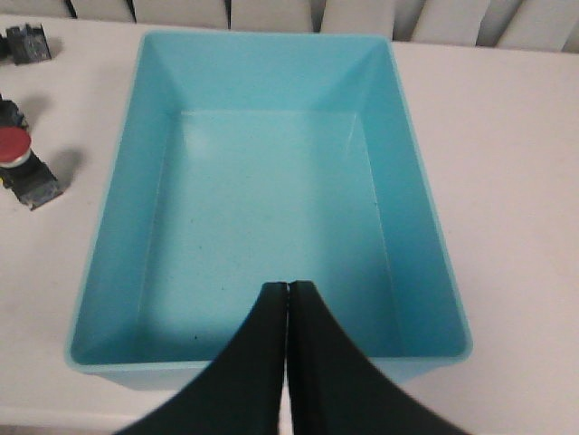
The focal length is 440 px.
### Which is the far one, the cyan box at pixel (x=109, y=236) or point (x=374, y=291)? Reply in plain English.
That would be point (x=374, y=291).

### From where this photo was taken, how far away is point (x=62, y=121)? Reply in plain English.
Around 486 mm.

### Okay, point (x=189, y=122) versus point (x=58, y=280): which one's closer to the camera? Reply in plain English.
That's point (x=58, y=280).

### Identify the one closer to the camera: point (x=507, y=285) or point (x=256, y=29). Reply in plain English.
I'd say point (x=507, y=285).

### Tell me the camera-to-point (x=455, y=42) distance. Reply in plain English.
Maybe 594 mm.

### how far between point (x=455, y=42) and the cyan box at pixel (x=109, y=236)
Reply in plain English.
Straight line: 505 mm.

